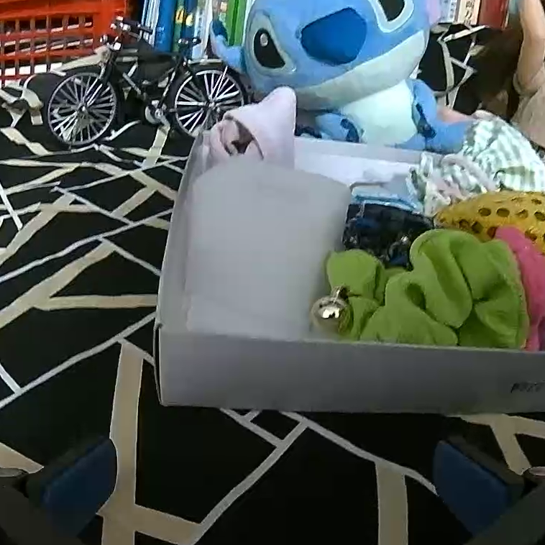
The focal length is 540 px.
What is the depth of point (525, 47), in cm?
40.1
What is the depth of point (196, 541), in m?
0.145
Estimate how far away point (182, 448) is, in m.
0.173
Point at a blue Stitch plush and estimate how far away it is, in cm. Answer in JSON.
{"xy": [340, 37], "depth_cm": 33.7}
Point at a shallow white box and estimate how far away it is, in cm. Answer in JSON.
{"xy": [426, 372], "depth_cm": 18.1}
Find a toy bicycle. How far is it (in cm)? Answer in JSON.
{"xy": [145, 85], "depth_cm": 41.5}
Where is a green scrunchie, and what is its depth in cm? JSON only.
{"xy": [454, 293], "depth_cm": 18.0}
